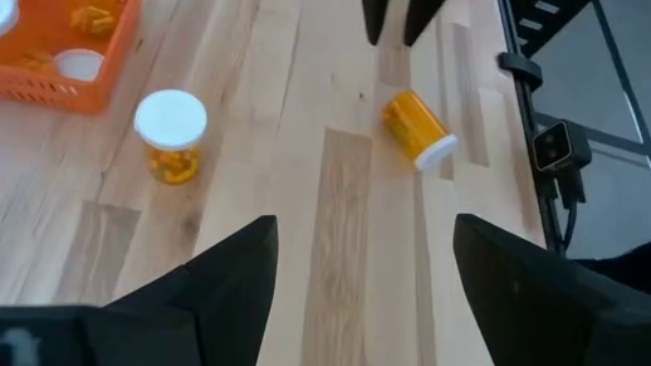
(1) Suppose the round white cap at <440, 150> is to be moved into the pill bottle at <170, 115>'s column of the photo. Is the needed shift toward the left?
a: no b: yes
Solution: b
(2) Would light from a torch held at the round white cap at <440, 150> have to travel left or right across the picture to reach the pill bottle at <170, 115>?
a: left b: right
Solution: a
